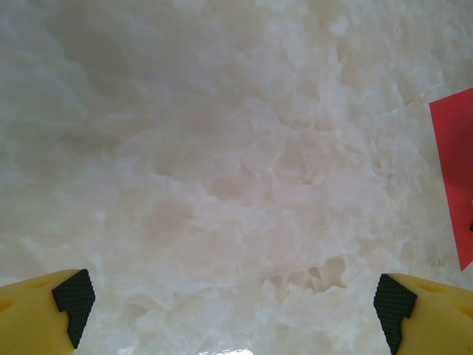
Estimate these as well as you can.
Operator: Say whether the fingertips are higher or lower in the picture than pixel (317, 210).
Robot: lower
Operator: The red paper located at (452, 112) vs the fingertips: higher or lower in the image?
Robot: higher
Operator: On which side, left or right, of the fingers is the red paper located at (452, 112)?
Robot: right
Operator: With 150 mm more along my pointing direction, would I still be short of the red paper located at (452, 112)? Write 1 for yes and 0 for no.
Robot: 1
